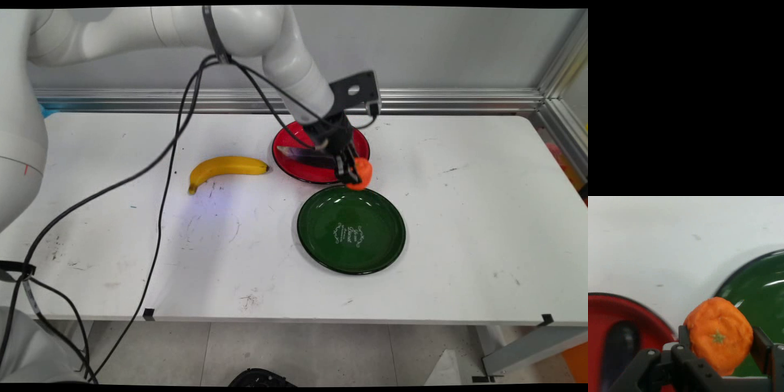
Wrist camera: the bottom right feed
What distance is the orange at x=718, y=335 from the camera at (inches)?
about 6.4 in
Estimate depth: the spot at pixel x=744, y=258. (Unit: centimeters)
about 31.0 cm
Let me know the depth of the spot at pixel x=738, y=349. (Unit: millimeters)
about 161 mm
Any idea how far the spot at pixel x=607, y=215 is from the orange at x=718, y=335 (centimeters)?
about 25.9 cm
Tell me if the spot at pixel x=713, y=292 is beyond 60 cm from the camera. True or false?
false
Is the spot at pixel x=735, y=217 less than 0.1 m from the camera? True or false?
false
